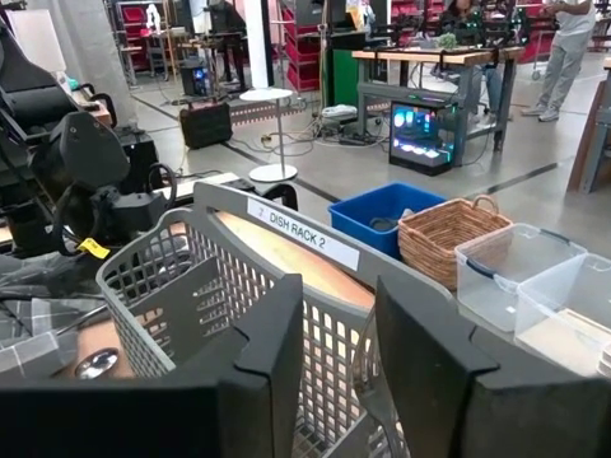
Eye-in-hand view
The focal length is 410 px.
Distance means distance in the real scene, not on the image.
I'm wondering how far the spot at (75, 350) is from the spot at (457, 88).
Answer:
10.6 feet
Does the gap between the lens and the spot at (409, 73) exceed 20 feet? (yes/no)
Answer:
No
Which sits in front relative to the camera, the spot at (392, 66) or the spot at (457, 88)?
Answer:
The spot at (457, 88)
At what distance from the camera does the spot at (493, 79) appear?
Answer:
11.1 feet
How far from the camera would you say the spot at (36, 289) is?
Answer:
1.6 feet
